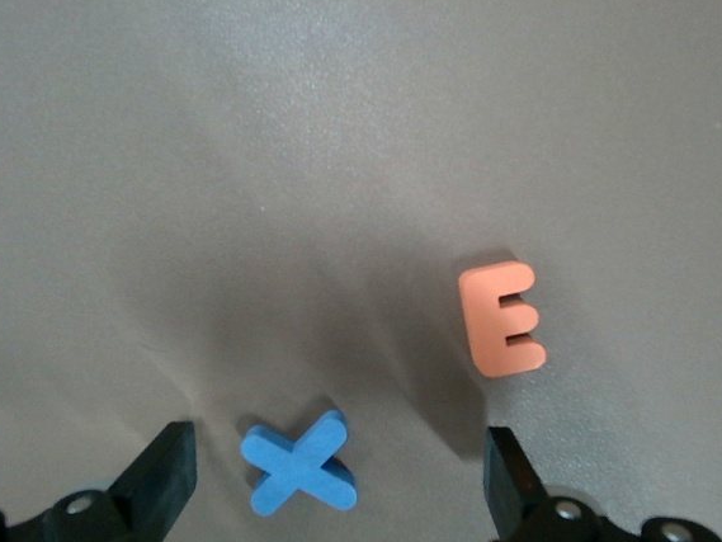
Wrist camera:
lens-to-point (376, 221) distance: 14.4 centimetres
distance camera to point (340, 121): 14.0 centimetres
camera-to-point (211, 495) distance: 15.6 centimetres
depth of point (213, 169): 14.2 centimetres
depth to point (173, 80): 13.8 centimetres
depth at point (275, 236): 14.5 centimetres
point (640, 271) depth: 14.6 centimetres
